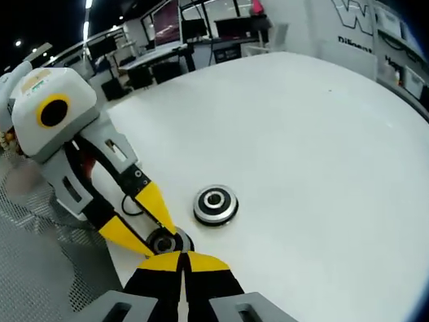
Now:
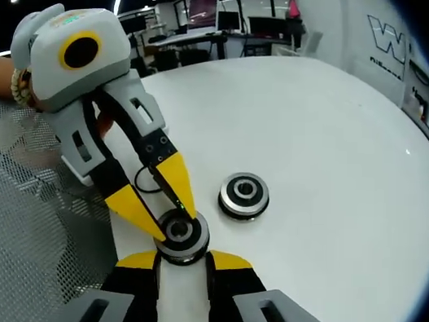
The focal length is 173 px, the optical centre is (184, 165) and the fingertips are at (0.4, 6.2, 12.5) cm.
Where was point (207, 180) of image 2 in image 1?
[182, 197]
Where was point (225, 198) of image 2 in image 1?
[198, 211]
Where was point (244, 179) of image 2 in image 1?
[212, 191]
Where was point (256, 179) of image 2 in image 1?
[224, 189]
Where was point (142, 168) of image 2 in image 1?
[126, 195]
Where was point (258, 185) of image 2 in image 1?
[225, 194]
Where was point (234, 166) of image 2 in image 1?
[204, 180]
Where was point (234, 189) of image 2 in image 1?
[205, 202]
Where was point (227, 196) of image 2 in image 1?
[199, 208]
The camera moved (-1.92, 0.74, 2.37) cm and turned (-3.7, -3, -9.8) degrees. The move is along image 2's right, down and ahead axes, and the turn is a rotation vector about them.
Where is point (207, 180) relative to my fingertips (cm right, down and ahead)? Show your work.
In image 1: (182, 197)
Lens distortion: small
With the camera's turn undone = (182, 197) rotated by (3.7, 3, 9.8) degrees = (187, 186)
Disparity in x = 187 − 207 = -20 px
Pixels from centre = 187 − 184 = 3 px
Depth = (focal length × move right − pixels from centre × move ahead) / disparity = (173 × (-1.92) − 3 × 2.37) / (-20) = (-332.16 − 7.11) / (-20) = -339.27 / (-20) = 17.0 cm
Right of the camera ≈ 2.4 cm
Down from the camera ≈ 1.5 cm
From the fingertips = (right, down, depth) − fingertips = (2.4, 1.5, 17.0) − (0.4, 6.2, 12.5) = (2.0, -4.7, 4.5) cm
Is that point where the fingertips would close? no
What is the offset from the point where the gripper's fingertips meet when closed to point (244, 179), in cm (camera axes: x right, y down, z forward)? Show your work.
In image 1: (212, 191)
Lens distortion: too large to triangulate
Depth ≈ 13.9 cm
Right of the camera ≈ 5.1 cm
Down from the camera ≈ 1.2 cm
From the fingertips = (right, down, depth) − fingertips = (5.1, 1.2, 13.9) − (0.4, 6.2, 12.5) = (4.7, -5.0, 1.4) cm
Is that point where the fingertips would close? no
